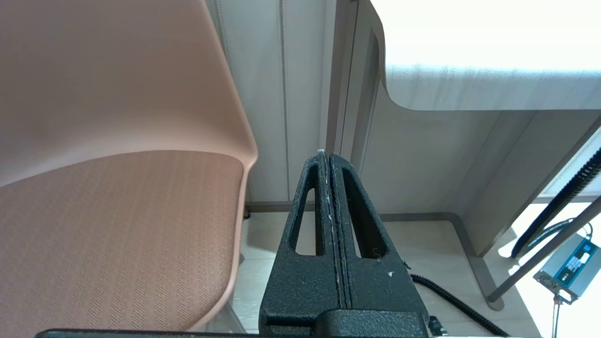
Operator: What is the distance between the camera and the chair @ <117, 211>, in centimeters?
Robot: 47.8 cm
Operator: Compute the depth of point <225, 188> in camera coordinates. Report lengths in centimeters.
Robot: 50.0 cm
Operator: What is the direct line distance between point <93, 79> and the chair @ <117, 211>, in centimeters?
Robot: 22.5 cm
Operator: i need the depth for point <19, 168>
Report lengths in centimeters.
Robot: 53.6 cm
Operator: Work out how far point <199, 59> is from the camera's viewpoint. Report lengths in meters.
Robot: 0.499 m
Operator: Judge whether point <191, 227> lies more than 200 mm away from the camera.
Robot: yes
